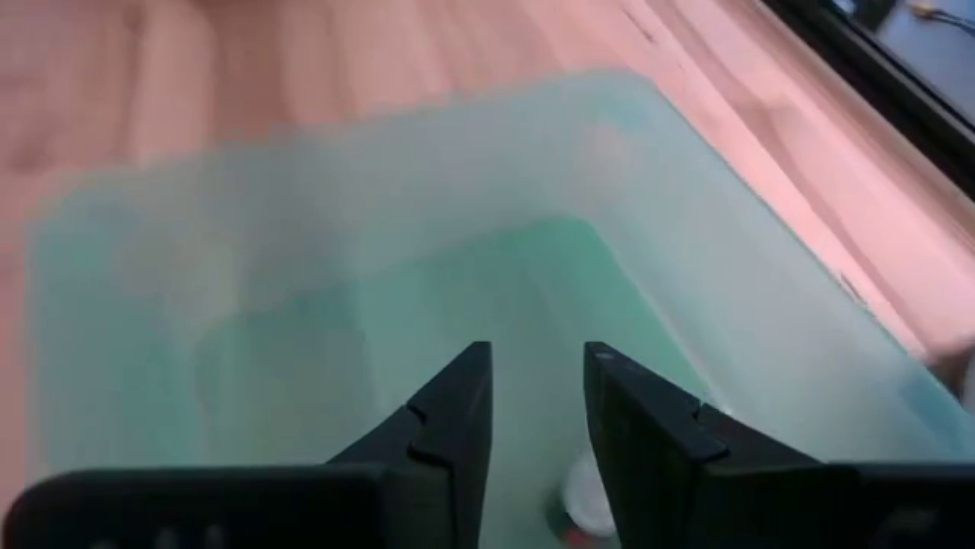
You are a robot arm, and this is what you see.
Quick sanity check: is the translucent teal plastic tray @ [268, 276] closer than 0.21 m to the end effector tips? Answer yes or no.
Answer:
yes
